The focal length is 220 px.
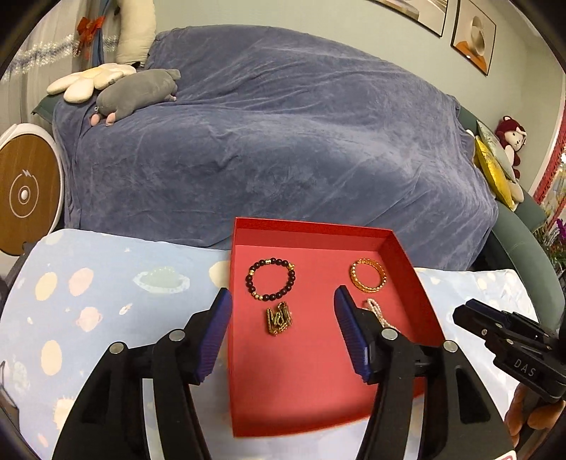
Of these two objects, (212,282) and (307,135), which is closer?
(212,282)

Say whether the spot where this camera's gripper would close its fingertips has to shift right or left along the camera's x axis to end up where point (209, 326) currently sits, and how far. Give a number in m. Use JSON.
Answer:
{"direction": "left", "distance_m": 0.030}

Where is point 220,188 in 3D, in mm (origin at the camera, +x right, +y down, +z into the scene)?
(-212, -165, 689)

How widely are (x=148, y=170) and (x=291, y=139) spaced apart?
1.632ft

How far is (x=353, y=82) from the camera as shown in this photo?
0.860 m

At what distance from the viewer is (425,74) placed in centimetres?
95.8

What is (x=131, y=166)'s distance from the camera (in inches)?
23.87

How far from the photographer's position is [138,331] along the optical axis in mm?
183

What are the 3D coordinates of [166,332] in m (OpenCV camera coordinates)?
(-0.125, 0.100, 0.192)

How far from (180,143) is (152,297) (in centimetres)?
56.4

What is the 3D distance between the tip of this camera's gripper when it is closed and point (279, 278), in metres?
0.145

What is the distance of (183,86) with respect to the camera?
2.804ft

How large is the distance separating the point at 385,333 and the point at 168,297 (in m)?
0.230

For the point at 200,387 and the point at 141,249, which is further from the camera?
the point at 141,249

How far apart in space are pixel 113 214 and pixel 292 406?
0.908 m

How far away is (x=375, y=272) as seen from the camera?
312mm

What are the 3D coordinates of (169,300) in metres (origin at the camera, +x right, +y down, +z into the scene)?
(-0.132, 0.071, 0.220)

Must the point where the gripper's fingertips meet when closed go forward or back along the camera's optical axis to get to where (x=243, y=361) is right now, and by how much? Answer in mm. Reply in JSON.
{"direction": "forward", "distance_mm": 62}

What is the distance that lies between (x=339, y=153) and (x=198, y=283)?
0.614 m

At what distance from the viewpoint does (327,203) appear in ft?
2.356

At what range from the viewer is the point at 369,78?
87.1cm

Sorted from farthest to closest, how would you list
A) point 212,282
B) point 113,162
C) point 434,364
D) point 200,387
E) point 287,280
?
point 113,162 → point 287,280 → point 212,282 → point 200,387 → point 434,364

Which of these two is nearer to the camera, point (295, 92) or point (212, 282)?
point (212, 282)

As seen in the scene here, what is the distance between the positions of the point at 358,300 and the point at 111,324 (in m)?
0.310

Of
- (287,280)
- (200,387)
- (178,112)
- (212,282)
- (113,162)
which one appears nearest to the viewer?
(200,387)

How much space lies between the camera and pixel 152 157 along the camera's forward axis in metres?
0.602

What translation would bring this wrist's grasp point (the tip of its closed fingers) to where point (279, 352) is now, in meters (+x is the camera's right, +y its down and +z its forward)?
(-0.005, 0.085, 0.076)
